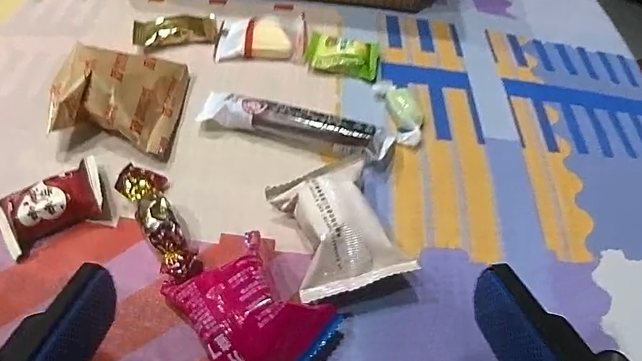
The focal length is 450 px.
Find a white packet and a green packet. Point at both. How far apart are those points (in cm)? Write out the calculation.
White packet: pixel (266, 35), depth ≈ 28.2 cm
Green packet: pixel (334, 56), depth ≈ 27.3 cm
Difference across the image ≈ 4.5 cm
Depth difference = 28.2 - 27.3 = 0.9 cm
Straight-line distance = √(difference across the image² + depth difference²) = √(4.5² + 0.9²) = 4.6 cm
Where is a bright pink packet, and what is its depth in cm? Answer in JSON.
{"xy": [261, 343], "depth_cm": 14.6}
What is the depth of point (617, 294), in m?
0.183
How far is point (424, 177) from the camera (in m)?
0.230
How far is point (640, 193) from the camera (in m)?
0.225
